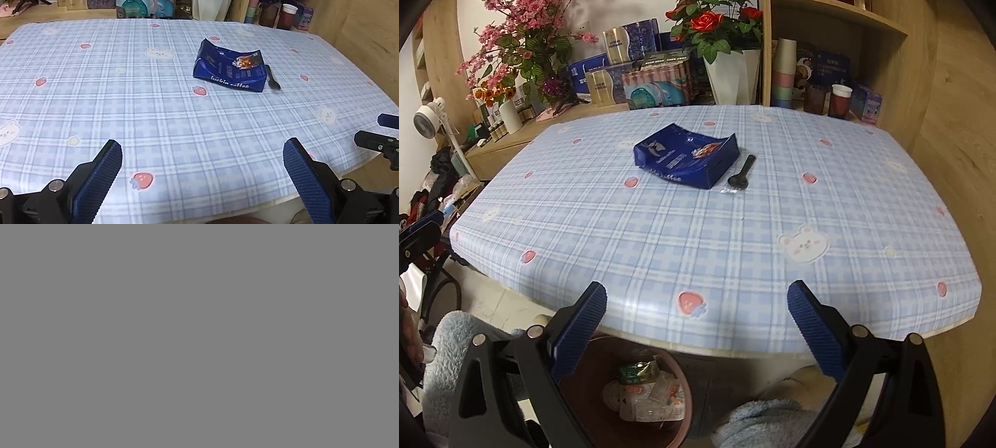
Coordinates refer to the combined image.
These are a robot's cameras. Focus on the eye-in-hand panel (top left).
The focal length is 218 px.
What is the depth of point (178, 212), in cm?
23.1
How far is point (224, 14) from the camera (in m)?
0.778
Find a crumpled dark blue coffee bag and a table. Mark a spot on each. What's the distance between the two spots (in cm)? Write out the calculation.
Crumpled dark blue coffee bag: at (229, 71), depth ≈ 45.7 cm
Table: at (68, 92), depth ≈ 34.4 cm
Gap across the image ≈ 30.4 cm
Depth gap = 45.7 - 34.4 = 11.3 cm
Distance = sqrt(gap across the image^2 + depth gap^2) = sqrt(30.4^2 + 11.3^2) = 32.4 cm
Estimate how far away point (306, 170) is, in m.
0.082
